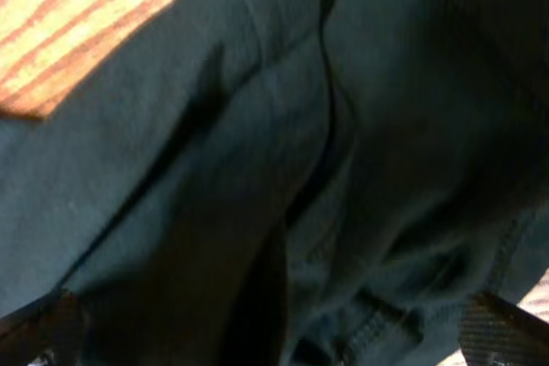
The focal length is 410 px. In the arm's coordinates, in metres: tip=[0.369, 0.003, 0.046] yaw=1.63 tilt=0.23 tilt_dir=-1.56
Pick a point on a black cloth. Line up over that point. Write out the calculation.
Black cloth: at (333, 156)
Spot straight below the gripper: (300, 219)
Gap right in the picture ≈ 0.009 m
Gap up in the picture ≈ 0.020 m
Picture right, in the arm's axes = (cos(yaw), sin(yaw)) = (cos(1.63), sin(1.63)) = (-0.059, 0.998)
Picture up, in the arm's axes = (-sin(yaw), cos(yaw)) = (-0.998, -0.059)
Move = gap right × picture right + gap up × picture up = 0.009 × (-0.059, 0.998) + 0.020 × (-0.998, -0.059) = (-0.020, 0.008) m
Target = tip + move = (0.369, 0.003) + (-0.020, 0.008) = (0.349, 0.011) m
Length of the move = √((-0.020)² + 0.008²) = 0.022 m
Lined up already (within 0.02 m)? 0.022 ≥ 0.02, so no
